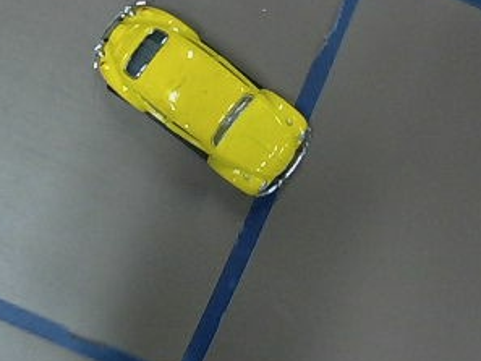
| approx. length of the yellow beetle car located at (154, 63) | 11.0 centimetres |
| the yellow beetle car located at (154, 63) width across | 4.2 centimetres |
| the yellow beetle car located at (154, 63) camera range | 34.4 centimetres |
